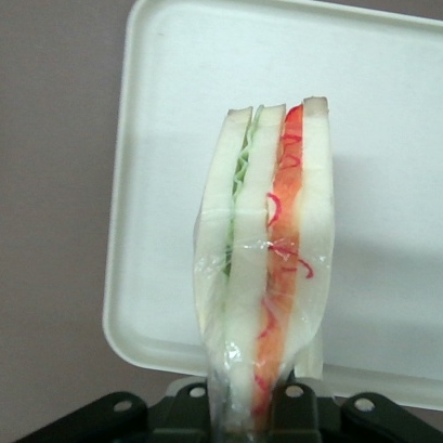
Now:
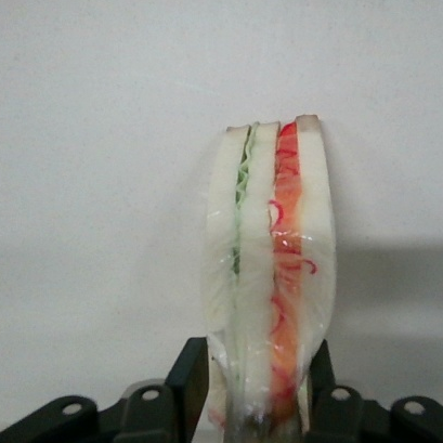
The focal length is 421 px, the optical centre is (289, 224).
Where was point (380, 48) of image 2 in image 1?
out of view
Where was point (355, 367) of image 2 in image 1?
[413, 327]
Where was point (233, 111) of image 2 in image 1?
[357, 131]
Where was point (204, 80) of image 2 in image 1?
[339, 106]
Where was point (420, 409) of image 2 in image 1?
on the gripper
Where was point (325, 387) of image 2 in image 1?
on the gripper
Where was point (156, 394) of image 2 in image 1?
on the gripper
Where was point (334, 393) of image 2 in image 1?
on the gripper
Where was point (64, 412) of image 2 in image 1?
on the gripper
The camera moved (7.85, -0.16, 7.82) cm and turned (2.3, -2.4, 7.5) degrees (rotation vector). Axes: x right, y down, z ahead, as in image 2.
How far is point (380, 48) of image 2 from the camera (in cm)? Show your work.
Same point in image 1: out of view, so can't triangulate
Depth: about 20.4 cm
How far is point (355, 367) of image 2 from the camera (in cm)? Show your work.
Same point in image 1: (413, 327)
Lens distortion: small
With the camera's turn undone = (413, 327) rotated by (-2.3, 2.4, -7.5) degrees = (448, 328)
Parallax in x = 448 - 355 = 93 px
Pixels from centre = 448 - 289 = 159 px
Depth = (focal length * move right - pixels from centre * move ahead) / parallax = (421 * 7.85 - 159 * 7.82) / 93 = (3304.85 - 1243.38) / 93 = 2061.47 / 93 = 22.2 cm
